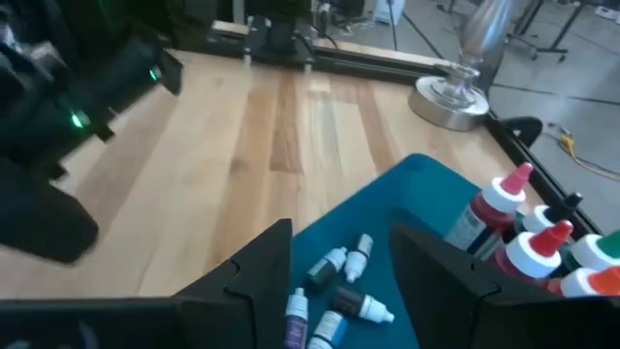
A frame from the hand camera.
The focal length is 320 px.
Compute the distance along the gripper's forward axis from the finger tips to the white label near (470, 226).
about 0.139 meters
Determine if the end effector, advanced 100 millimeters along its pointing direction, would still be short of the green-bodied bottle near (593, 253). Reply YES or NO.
NO
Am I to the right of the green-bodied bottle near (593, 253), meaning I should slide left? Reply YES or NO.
NO
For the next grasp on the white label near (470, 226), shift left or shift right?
right
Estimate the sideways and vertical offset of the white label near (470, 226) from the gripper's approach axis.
0.125 meters to the right, 0.077 meters down
